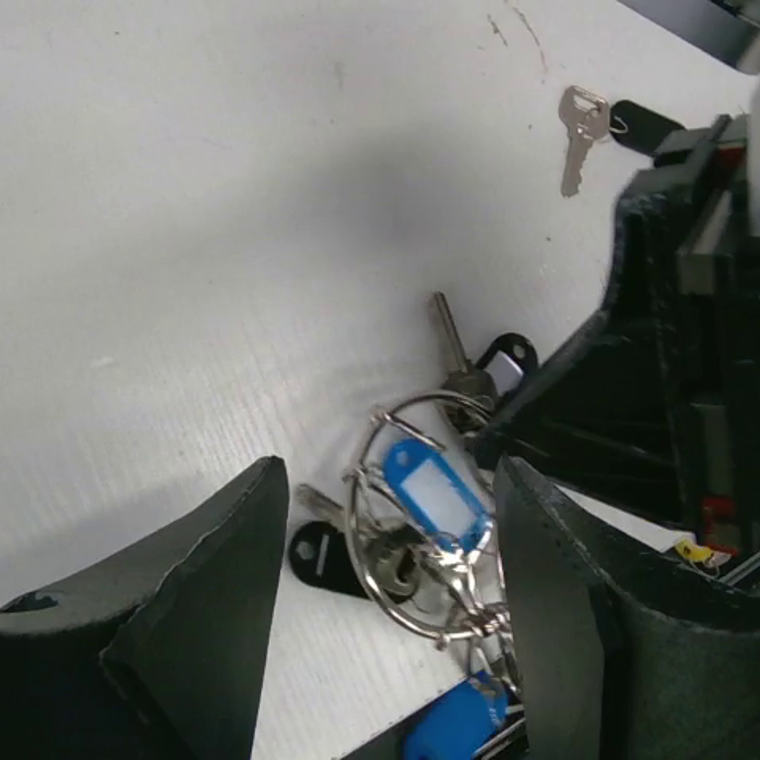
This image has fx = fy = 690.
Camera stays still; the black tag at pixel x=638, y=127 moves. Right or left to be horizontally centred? Left
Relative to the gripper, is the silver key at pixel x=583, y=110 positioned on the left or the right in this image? Right
